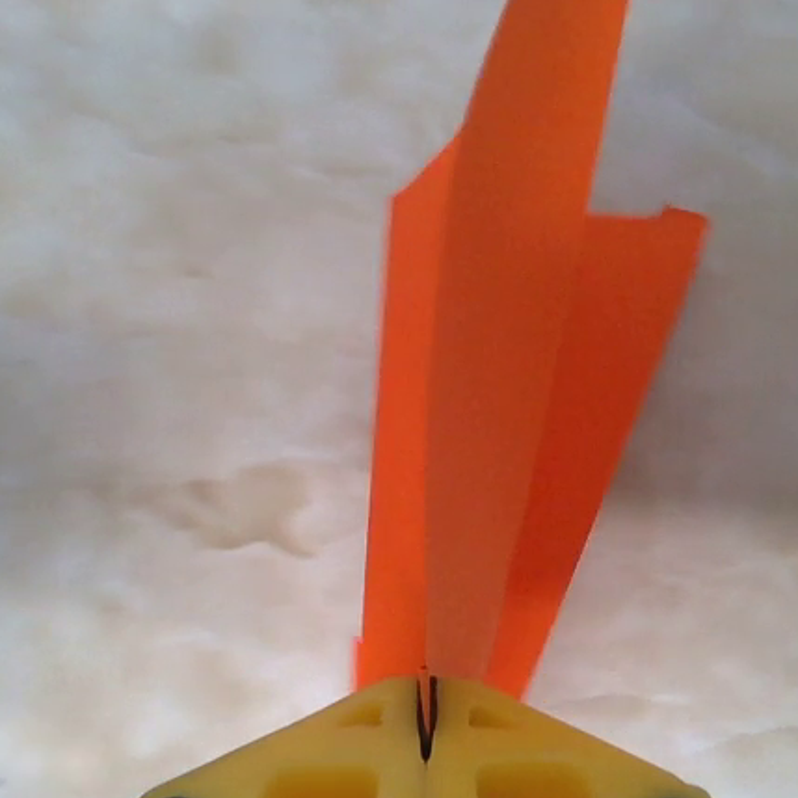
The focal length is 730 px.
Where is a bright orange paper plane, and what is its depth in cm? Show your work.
Position in the image: (542, 333)
Endpoints: (383, 329), (663, 350)
Apparent span = sqrt((663 - 383)^2 + (350 - 329)^2) = 281 px
Actual span: about 7.7 cm
Distance from the camera = focal length * actual span / apparent span = 730 * 7.7 / 281 = 20.0 cm
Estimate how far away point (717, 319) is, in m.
0.185
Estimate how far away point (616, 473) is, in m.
0.189
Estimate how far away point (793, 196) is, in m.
0.182
